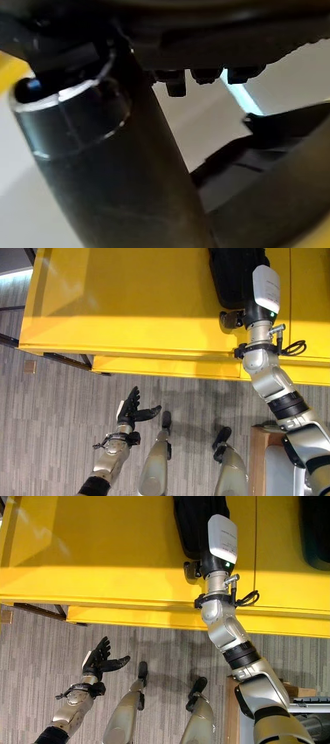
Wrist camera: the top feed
Operator: Checking: how far is the point at (269, 202) from the point at (124, 222) in m? Round it. Reply in plain English.
Robot: Estimated: 0.11 m.
Operator: Of the point at (269, 202) and the point at (124, 222), which has the smaller depth? Reply in plain English.
Robot: I'd say the point at (124, 222).
Operator: Say the depth of the point at (303, 179). (Unit: m) Round it. Reply in plain English.
Robot: Looks like 0.14 m.
Operator: Tell me the distance from the camera to the point at (291, 190). (Unit: m) Round it. Reply in plain English.
Robot: Approximately 0.14 m.
Operator: Could you work out the distance between the point at (291, 190) and the point at (303, 179) in m? Round it. Reply in plain English.
Robot: About 0.01 m, straight-line.
Operator: How far would I have to move to get from the point at (239, 214) to the point at (124, 247) in a straight line in m? Round it. Reply in plain English.
Robot: Best guess: 0.10 m.
Operator: How far off is the point at (239, 214) from whoever took this picture in m? Round it. Reply in plain English.
Robot: Approximately 0.14 m.
Operator: Pick the nearer of the point at (321, 138) and the point at (124, 247). Reply in plain English.
Robot: The point at (124, 247) is nearer.
